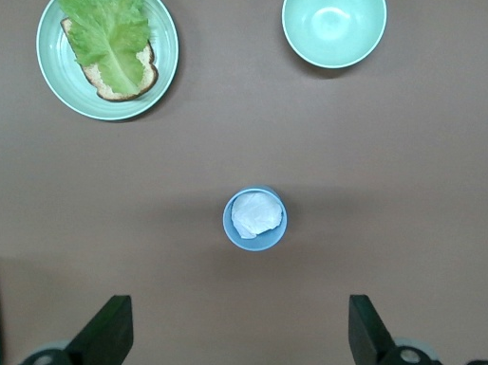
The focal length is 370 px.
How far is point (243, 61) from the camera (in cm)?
53.4
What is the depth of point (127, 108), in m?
0.530
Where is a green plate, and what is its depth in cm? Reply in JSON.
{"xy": [65, 77], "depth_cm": 52.9}
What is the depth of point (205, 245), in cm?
56.3
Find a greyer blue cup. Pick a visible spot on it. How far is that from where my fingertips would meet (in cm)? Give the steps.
Where the fingertips would meet: pixel (241, 303), depth ≈ 16.4 cm
Greyer blue cup: pixel (269, 238), depth ≈ 49.0 cm
Forward = object depth - fingertip depth = 49.0 - 16.4 = 32.6 cm
Right of the fingertips ≈ 1.6 cm
Down from the fingertips ≈ 3.6 cm
Total distance = sqrt(forward^2 + right^2 + down^2) = sqrt(32.6^2 + 1.6^2 + 3.6^2) = 32.8 cm
